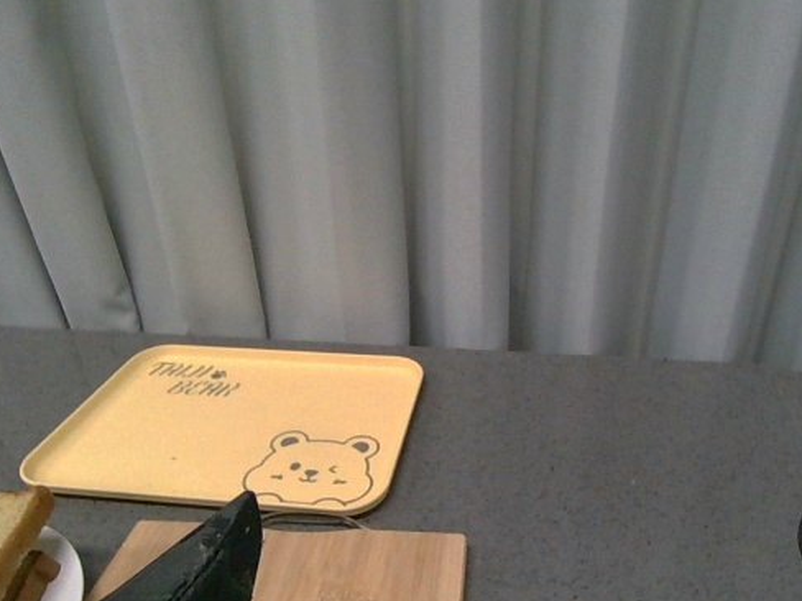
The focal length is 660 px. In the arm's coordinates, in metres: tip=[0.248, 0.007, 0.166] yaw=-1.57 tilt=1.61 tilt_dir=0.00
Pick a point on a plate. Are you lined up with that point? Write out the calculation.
Plate: pixel (63, 582)
Going straight down, the gripper lands: below the image
Error right in the image ~ -0.270 m
Error up in the image ~ 0.221 m
Image right, in the arm's axes = (cos(yaw), sin(yaw)) = (cos(-1.57), sin(-1.57)) = (0.001, -1.000)
Image up, in the arm's axes = (-sin(yaw), cos(yaw)) = (1.000, 0.001)
Move = error right * image right + error up * image up = -0.270 * (0.001, -1.000) + 0.221 * (1.000, 0.001) = (0.221, 0.270) m
Goal = tip + move = (0.248, 0.007) + (0.221, 0.270) = (0.469, 0.277) m
Length of the move = sqrt(0.221**2 + 0.270**2) = 0.349 m
Lined up (within 0.02 m)? 0.349 >= 0.02, so no
